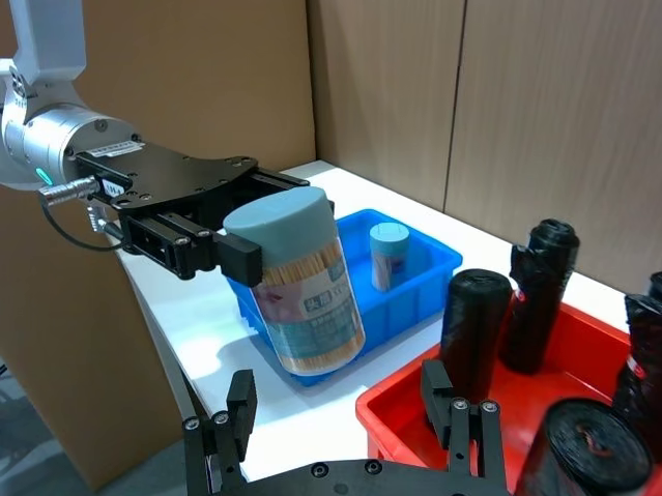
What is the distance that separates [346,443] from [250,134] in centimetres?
66.0

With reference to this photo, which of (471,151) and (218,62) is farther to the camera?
(218,62)

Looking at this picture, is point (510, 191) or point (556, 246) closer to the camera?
point (556, 246)

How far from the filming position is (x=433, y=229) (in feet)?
2.262

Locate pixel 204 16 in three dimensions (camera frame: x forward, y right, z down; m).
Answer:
(0.699, -0.219, -0.402)

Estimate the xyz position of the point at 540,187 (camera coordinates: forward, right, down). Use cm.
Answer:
(57.1, 29.3, -8.4)

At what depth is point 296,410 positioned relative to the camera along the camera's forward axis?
39.3 centimetres

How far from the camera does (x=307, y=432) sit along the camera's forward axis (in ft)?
1.225

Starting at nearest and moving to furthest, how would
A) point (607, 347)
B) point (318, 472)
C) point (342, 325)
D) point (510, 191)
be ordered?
point (318, 472), point (342, 325), point (607, 347), point (510, 191)

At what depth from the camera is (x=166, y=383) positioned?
3.191 feet

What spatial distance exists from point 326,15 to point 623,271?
2.183 ft

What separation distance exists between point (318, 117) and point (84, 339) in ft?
2.216

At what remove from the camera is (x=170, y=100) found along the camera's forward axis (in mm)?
721

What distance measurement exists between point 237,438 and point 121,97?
0.700 meters

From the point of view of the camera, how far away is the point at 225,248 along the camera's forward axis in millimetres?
170

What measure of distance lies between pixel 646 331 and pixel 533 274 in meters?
0.092

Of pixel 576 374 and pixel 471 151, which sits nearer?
pixel 576 374

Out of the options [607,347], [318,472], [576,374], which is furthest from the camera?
[576,374]

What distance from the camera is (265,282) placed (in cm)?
17.8

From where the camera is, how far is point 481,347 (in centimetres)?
29.6

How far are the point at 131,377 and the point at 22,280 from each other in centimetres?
32.9

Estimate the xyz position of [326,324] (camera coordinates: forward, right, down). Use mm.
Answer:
(187, -2, 35)

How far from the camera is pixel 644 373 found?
304mm
